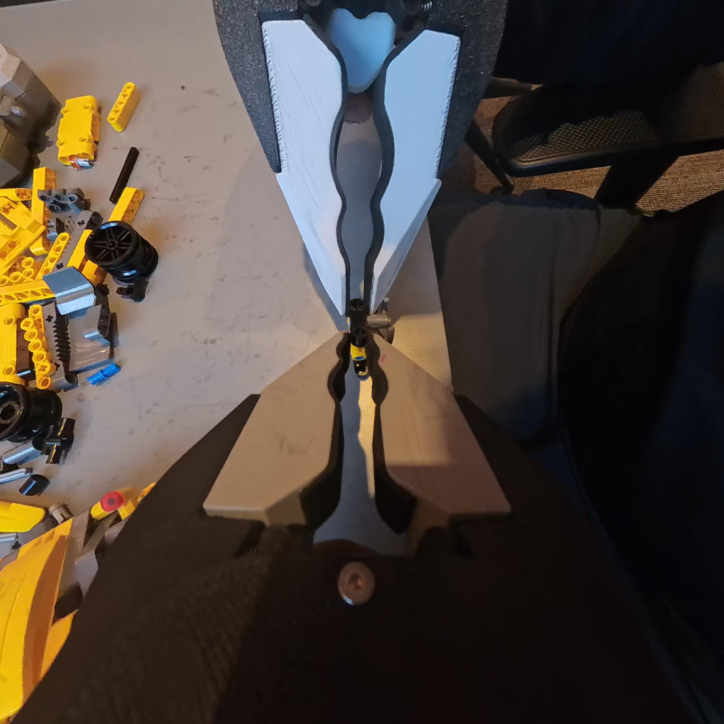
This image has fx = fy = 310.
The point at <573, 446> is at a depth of 23.3 centimetres.
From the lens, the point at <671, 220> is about 23.7 centimetres away.
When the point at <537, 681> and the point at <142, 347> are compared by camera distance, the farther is the point at <142, 347>.
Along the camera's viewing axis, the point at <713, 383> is 15.4 centimetres out.
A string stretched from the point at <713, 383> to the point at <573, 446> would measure 9.6 centimetres.
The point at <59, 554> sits 12.0 centimetres from the camera.
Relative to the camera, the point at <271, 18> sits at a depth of 9.9 centimetres.
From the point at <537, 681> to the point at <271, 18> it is 16.9 centimetres.
